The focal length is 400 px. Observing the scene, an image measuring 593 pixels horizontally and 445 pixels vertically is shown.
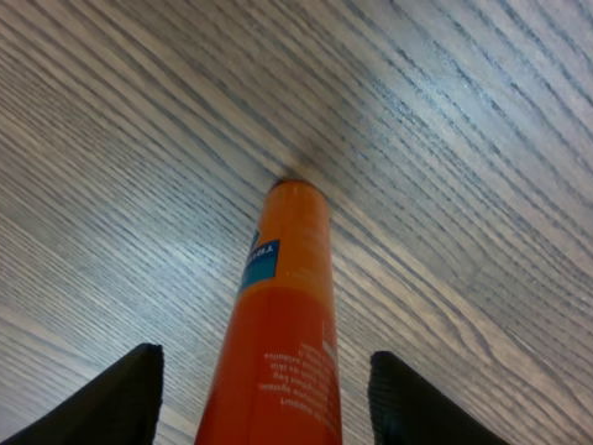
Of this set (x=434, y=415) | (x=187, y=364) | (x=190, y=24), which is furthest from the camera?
(x=187, y=364)

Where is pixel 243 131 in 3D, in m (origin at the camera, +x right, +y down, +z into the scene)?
(-0.020, -0.035, 0.153)

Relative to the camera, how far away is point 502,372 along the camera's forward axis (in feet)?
0.649

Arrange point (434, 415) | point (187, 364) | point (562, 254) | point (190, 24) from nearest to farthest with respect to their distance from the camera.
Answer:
point (434, 415) → point (190, 24) → point (562, 254) → point (187, 364)

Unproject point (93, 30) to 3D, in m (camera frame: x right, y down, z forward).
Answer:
(-0.074, -0.070, 0.140)

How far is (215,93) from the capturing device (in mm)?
148

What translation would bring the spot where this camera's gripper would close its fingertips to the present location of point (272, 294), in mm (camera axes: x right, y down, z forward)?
(3, -17, 1)

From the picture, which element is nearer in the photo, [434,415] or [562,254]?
[434,415]

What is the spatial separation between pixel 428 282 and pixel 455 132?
6.5 cm

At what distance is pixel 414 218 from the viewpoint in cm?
16.6

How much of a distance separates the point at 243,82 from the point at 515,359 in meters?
0.174

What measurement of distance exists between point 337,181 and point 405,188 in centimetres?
2.6

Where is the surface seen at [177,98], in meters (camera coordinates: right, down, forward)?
(-0.045, -0.047, 0.149)

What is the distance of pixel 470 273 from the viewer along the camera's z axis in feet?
0.576

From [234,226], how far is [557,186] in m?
0.126

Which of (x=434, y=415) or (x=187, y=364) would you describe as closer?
(x=434, y=415)

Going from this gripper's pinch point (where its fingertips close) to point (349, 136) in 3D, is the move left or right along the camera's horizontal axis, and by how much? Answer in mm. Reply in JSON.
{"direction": "right", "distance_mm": 28}

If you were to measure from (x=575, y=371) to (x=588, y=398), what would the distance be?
0.020m

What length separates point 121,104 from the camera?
0.151 meters

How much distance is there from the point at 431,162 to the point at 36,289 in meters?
0.195

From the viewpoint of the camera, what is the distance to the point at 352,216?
167 millimetres

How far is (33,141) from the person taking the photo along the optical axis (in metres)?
0.159

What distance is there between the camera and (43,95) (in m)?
0.151

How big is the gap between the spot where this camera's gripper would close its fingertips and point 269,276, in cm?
2.2

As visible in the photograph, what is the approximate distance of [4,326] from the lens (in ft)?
0.672

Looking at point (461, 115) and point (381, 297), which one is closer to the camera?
point (461, 115)

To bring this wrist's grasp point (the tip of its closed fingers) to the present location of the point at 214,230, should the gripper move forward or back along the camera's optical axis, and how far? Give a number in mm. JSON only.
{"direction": "forward", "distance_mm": 78}
